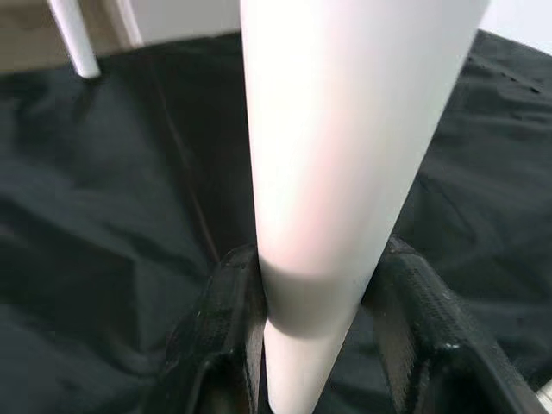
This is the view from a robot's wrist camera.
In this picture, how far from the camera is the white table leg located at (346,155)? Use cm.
approx. 6 centimetres
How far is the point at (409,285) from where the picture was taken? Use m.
approx. 0.07 metres
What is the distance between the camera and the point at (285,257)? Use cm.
approx. 7 centimetres
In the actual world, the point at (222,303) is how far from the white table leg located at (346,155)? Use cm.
approx. 4 centimetres
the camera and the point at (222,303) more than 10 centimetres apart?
no
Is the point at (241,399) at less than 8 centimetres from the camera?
yes
